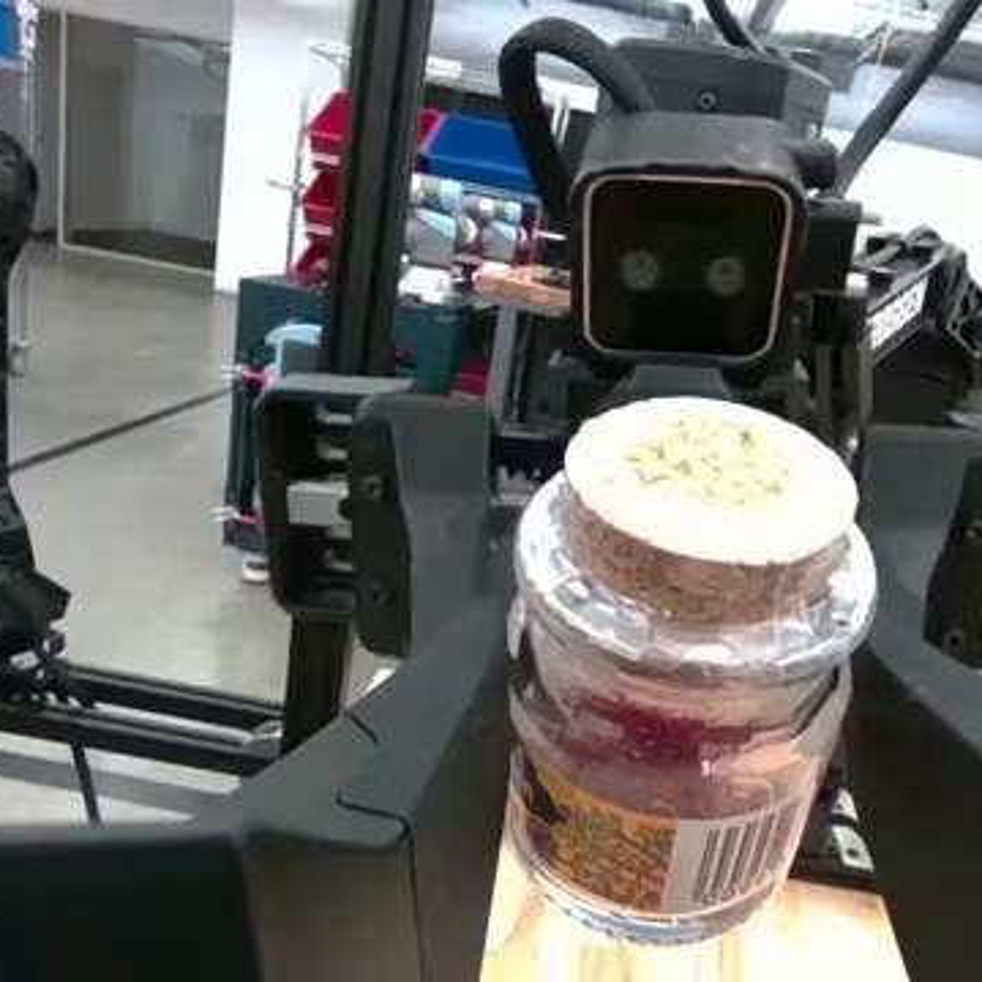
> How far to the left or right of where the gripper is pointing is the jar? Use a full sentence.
Laterally, the jar lies away from the gripper tips by 0.2 cm left.
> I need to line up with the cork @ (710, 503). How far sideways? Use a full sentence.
Relative to the jaws, the side-to-side position of the cork @ (710, 503) is 0.1 cm right.
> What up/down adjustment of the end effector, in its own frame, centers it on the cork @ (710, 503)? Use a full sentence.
In the tool frame, the up-or-down offset from the tool line to the cork @ (710, 503) is 2.4 cm up.
